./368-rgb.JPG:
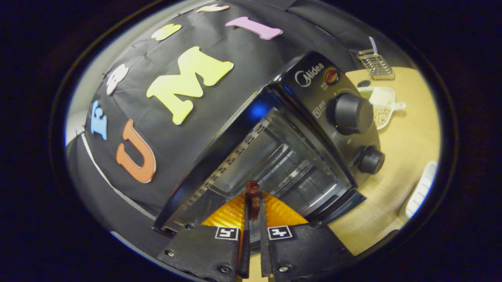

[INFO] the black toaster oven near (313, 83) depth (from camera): 6.5 cm
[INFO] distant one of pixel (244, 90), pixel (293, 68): pixel (244, 90)
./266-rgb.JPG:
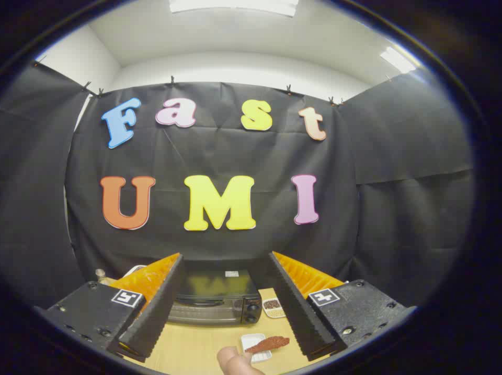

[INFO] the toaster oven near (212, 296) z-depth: 38.0 cm
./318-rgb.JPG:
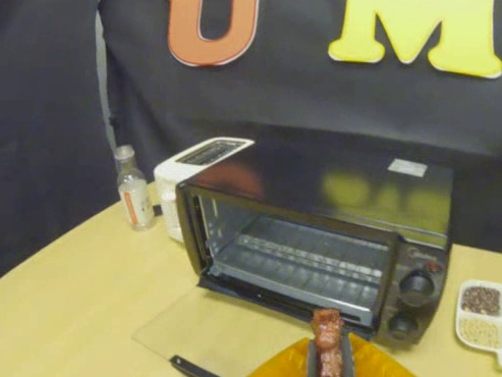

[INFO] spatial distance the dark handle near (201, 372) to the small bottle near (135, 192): 43.9 cm
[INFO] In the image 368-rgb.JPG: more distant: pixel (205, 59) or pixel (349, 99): pixel (205, 59)
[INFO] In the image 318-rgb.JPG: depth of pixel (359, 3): 54.7 cm
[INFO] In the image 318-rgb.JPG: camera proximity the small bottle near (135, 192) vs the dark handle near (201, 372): the dark handle
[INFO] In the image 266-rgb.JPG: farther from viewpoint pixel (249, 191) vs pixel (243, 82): pixel (243, 82)
